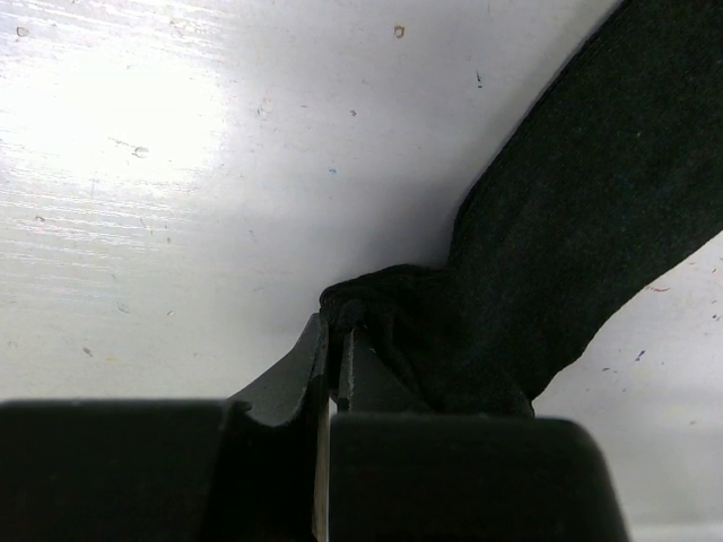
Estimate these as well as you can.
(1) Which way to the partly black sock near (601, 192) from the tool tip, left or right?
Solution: right
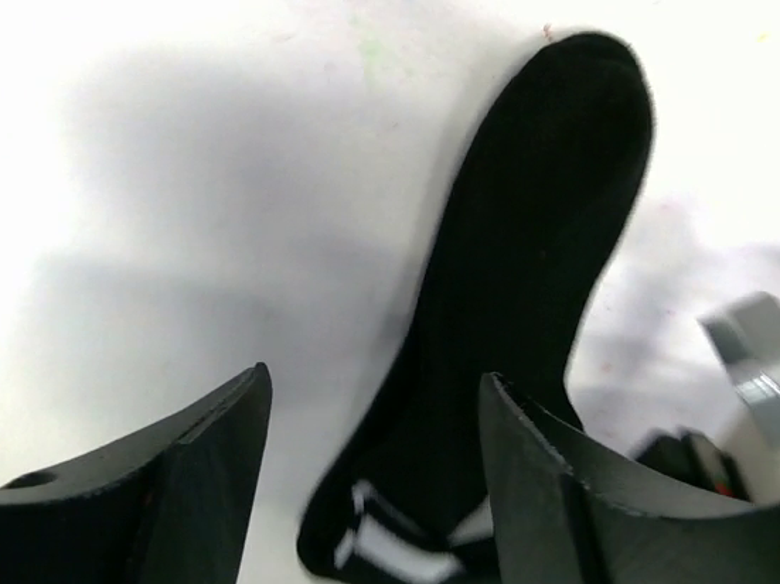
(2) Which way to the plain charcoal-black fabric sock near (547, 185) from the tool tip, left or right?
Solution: right
